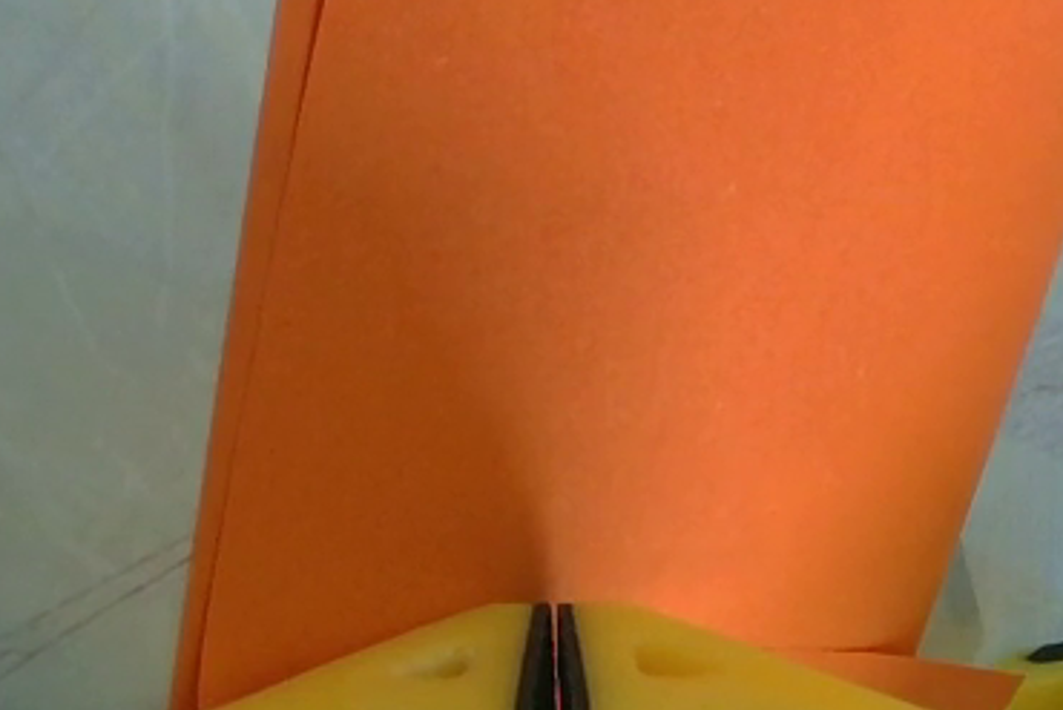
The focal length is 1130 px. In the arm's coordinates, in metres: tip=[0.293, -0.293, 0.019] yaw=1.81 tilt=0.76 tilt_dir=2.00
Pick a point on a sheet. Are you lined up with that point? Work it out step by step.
Sheet: pixel (702, 113)
Going straight down, the gripper lands at: (534, 646)
Error right in the picture ≈ 0.017 m
Error up in the picture ≈ 0.043 m
Picture right, in the arm's axes = (cos(yaw), sin(yaw)) = (cos(1.81), sin(1.81)) = (-0.237, 0.972)
Picture up, in the arm's axes = (-sin(yaw), cos(yaw)) = (-0.972, -0.237)
Move = error right * picture right + error up * picture up = 0.017 * (-0.237, 0.972) + 0.043 * (-0.972, -0.237) = (-0.046, 0.006) m
New position = tip + move = (0.293, -0.293) + (-0.046, 0.006) = (0.247, -0.287) m
Length of the move = sqrt((-0.046)^2 + 0.006^2) = 0.046 m
Lined up (within 0.02 m)? 0.046 >= 0.02, so no
